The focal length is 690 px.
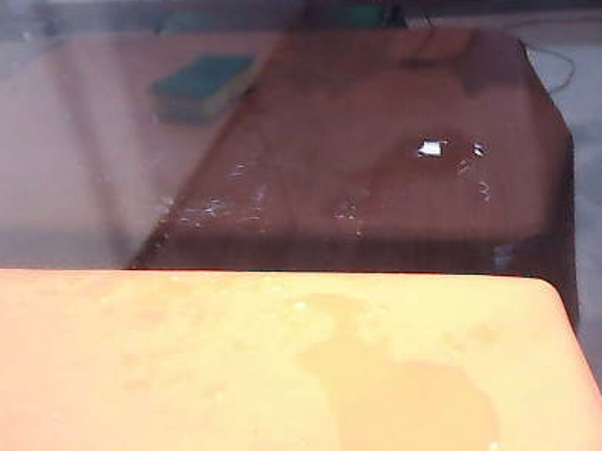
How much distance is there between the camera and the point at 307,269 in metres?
0.497

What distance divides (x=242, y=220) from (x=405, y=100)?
25.0cm

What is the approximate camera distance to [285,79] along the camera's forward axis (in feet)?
2.541

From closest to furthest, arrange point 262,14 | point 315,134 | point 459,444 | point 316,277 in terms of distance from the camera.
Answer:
point 459,444 → point 316,277 → point 315,134 → point 262,14

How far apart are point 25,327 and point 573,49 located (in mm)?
2788

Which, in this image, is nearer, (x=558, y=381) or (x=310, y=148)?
(x=558, y=381)

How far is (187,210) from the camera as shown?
56.1 cm

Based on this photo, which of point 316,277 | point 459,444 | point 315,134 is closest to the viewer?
point 459,444

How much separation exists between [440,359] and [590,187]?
1666 millimetres

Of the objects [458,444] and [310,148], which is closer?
[458,444]

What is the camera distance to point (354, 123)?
661 millimetres

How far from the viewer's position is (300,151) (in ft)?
2.046

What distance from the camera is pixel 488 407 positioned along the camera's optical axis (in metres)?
0.348

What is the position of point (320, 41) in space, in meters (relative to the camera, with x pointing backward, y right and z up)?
(-0.864, 0.024, 0.228)

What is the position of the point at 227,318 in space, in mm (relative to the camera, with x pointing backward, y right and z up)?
(-434, -46, -58)

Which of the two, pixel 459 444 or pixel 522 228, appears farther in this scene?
pixel 522 228

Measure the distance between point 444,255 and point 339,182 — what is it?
4.98 inches

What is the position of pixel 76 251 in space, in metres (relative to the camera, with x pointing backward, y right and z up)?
(-0.535, -0.168, -0.020)

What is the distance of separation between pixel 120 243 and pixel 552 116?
0.411 meters

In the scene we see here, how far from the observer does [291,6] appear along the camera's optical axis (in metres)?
0.951

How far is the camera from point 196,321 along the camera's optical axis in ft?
1.430

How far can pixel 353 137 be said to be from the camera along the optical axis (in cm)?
63.6

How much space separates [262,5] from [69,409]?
0.706 m
